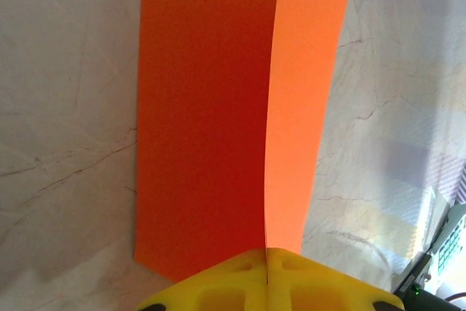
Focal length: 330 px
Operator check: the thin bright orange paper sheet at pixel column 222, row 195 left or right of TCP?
left

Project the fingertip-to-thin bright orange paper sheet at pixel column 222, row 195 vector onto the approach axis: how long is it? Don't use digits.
fifteen millimetres

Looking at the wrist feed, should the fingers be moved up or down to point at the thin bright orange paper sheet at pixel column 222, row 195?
up

